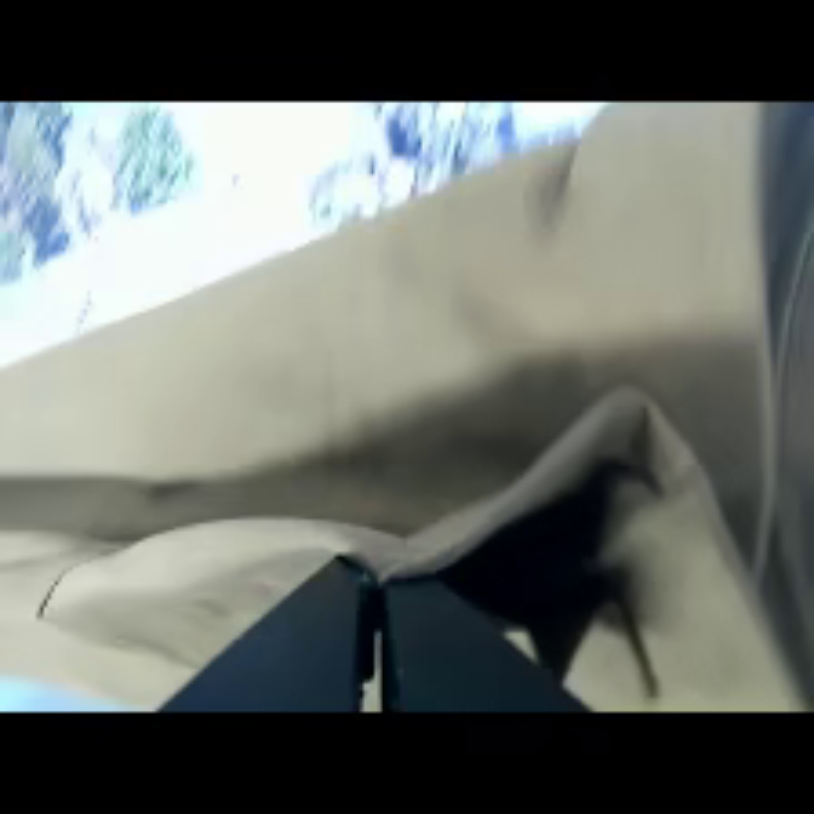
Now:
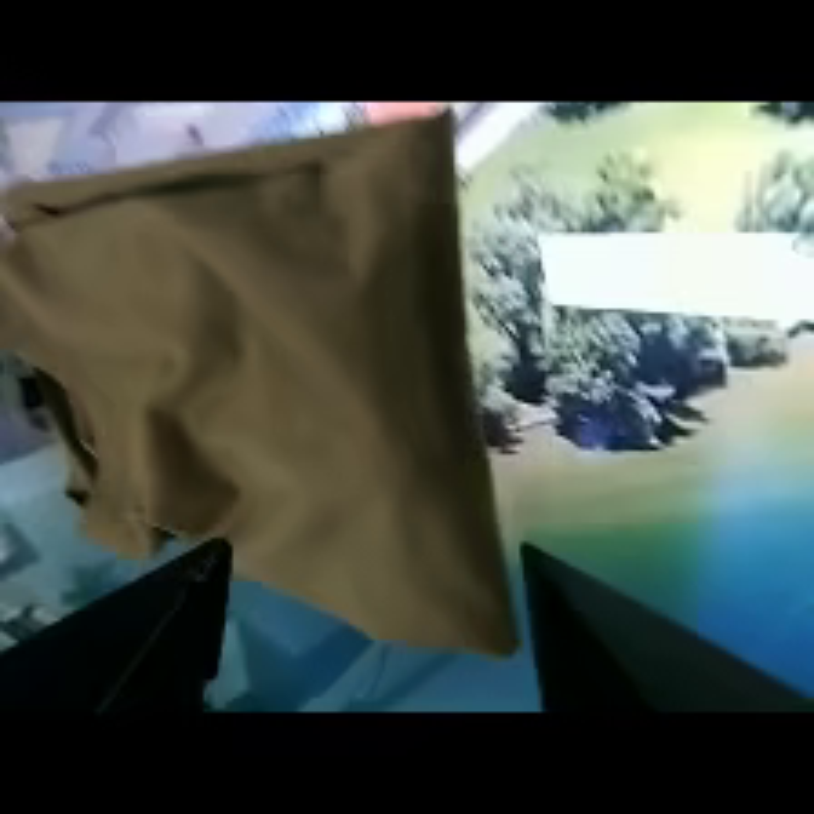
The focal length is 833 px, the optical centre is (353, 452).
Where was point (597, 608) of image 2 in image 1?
on the gripper
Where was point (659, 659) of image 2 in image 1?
on the gripper
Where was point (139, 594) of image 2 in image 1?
on the gripper
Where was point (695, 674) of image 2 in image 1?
on the gripper
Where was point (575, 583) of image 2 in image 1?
on the gripper
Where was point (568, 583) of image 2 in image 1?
on the gripper
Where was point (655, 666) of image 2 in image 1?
on the gripper
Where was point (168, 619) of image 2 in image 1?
on the gripper
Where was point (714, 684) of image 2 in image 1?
on the gripper
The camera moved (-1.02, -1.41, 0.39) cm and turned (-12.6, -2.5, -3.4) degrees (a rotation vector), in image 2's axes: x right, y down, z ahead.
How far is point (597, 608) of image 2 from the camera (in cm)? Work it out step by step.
In image 1: it moves with the camera, so can't triangulate
Depth by eye ≈ 13.3 cm
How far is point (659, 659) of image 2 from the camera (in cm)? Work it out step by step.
In image 1: it moves with the camera, so can't triangulate
Depth by eye ≈ 11.4 cm
